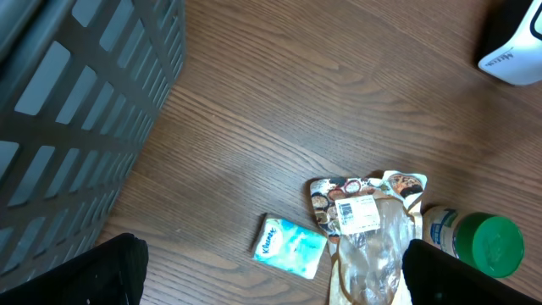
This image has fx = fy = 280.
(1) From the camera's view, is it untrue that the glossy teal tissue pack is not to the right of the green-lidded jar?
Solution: No
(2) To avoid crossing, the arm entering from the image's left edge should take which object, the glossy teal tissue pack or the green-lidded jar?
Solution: The glossy teal tissue pack
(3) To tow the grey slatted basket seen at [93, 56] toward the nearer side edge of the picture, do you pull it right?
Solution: No
